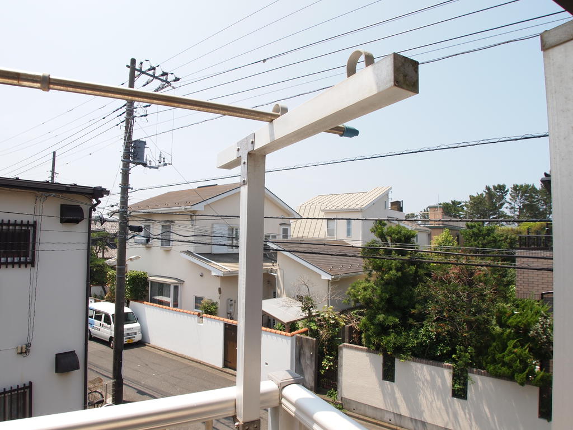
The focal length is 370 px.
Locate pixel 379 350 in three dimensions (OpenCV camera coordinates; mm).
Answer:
(2020, 2943, 8109)

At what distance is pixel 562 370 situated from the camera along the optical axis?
0.70m

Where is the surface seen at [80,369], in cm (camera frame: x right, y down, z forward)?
(-354, 265, 642)

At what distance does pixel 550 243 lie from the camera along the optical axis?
1006cm

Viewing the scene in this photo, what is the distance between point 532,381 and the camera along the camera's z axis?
647cm

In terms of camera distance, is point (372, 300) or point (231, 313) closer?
point (372, 300)

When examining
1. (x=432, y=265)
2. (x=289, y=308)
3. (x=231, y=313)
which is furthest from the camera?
(x=231, y=313)

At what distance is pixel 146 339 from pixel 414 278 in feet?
30.9

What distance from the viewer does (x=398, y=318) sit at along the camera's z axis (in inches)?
315

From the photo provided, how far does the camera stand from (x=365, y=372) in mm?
8281

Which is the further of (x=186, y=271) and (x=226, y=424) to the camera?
(x=186, y=271)

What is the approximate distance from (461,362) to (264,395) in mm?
6907

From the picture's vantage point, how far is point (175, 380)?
32.1 feet

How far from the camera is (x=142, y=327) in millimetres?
13125

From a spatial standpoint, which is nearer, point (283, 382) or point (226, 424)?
point (283, 382)

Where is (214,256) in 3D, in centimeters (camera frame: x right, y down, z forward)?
(-271, 156, 1400)

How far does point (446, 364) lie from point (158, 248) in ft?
36.7

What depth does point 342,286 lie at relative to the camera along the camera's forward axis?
12.1 metres

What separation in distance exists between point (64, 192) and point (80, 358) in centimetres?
287

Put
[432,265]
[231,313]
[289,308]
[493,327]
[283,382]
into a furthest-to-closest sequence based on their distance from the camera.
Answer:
1. [231,313]
2. [289,308]
3. [432,265]
4. [493,327]
5. [283,382]

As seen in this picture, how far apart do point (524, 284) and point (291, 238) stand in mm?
9171

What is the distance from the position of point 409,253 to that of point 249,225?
8.17 meters

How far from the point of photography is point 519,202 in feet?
137
